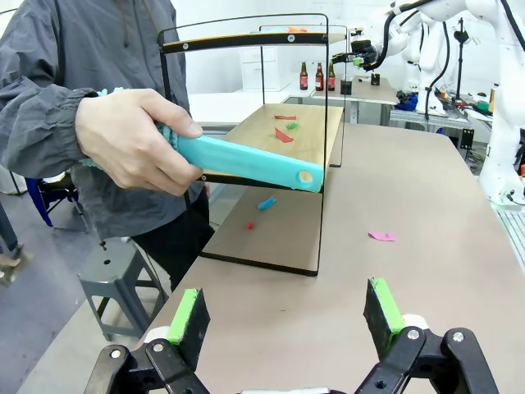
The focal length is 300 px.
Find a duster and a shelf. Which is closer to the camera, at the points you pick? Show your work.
Duster: at (247, 164), depth ≈ 26.1 cm
Shelf: at (312, 144), depth ≈ 47.5 cm
Comparison: 26.1 < 47.5
Answer: duster
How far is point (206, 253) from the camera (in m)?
0.500
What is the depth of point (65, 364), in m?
1.046
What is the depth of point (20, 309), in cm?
124.4
